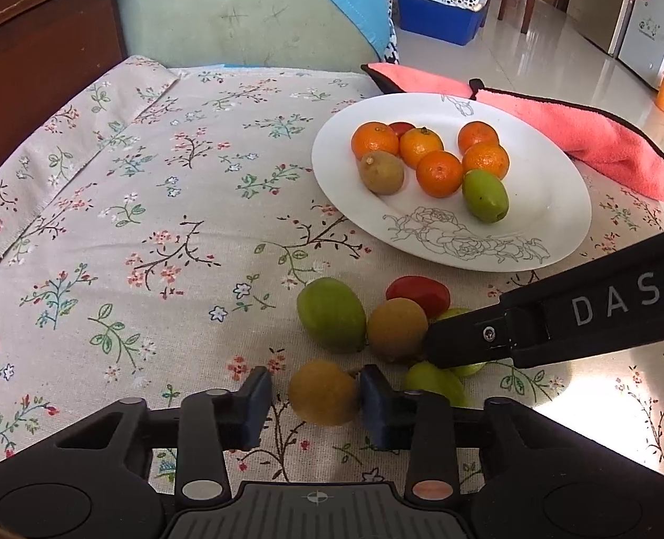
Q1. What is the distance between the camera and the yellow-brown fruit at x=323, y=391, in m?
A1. About 0.135m.

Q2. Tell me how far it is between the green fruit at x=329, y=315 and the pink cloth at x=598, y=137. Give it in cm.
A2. About 30.5cm.

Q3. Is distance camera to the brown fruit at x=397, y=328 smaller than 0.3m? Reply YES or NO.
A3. YES.

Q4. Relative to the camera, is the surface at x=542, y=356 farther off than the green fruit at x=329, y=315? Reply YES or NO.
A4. NO.

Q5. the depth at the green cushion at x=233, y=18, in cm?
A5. About 36.9cm.

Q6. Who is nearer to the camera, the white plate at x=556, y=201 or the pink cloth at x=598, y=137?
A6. The white plate.

